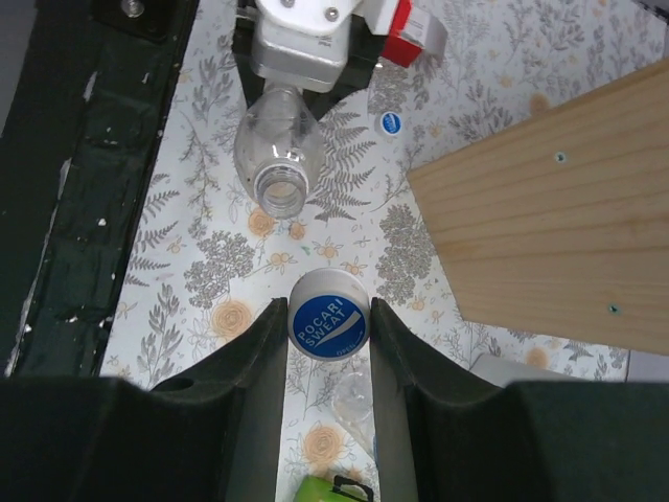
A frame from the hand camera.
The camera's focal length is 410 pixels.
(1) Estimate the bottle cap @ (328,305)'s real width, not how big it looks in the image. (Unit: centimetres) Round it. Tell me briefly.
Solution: 3 centimeters
